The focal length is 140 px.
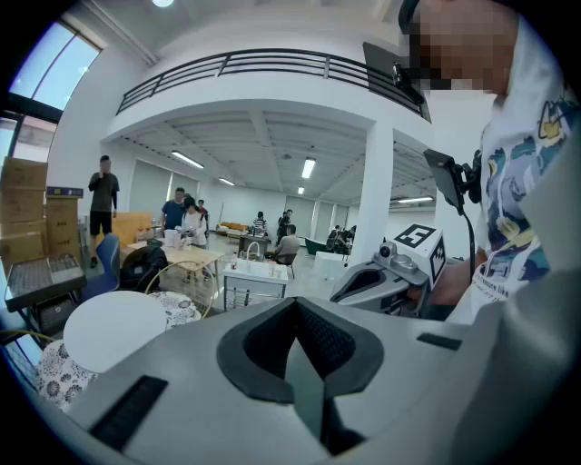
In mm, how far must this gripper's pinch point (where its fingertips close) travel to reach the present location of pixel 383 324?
67

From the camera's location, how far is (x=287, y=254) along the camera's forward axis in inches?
121.25

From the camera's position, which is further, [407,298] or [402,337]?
[407,298]

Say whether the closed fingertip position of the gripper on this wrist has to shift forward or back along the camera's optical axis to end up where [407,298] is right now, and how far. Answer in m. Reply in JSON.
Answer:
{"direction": "forward", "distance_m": 0.047}

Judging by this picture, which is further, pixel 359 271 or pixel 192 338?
pixel 359 271

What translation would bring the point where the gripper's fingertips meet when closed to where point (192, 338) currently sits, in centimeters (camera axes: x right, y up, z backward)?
(-5.5, 0.2, 6.2)

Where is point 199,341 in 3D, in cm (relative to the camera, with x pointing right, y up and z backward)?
(-4.2, -5.1, -4.6)

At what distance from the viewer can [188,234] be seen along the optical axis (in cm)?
185.5

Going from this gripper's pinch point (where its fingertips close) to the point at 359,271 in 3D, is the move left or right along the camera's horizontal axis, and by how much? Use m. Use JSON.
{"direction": "right", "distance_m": 0.096}

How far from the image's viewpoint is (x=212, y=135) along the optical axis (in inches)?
90.50

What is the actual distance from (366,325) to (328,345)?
2.8 cm

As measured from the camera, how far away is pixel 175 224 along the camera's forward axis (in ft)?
6.525

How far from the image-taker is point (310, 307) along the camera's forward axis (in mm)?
89

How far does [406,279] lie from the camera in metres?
0.141

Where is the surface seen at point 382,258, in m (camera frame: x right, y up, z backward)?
(0.145, -0.042, -0.192)

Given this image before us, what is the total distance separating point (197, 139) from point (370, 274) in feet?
12.428

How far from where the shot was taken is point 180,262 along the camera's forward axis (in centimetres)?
139.2

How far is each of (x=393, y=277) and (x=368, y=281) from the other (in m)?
0.043

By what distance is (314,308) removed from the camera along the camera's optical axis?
8.8 centimetres

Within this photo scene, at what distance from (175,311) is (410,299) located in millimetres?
1118

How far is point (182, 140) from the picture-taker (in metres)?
2.242

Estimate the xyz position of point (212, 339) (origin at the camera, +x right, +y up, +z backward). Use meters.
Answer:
(-0.037, -0.050, -0.050)

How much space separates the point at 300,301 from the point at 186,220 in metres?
2.512

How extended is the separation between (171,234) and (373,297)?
2.403 meters
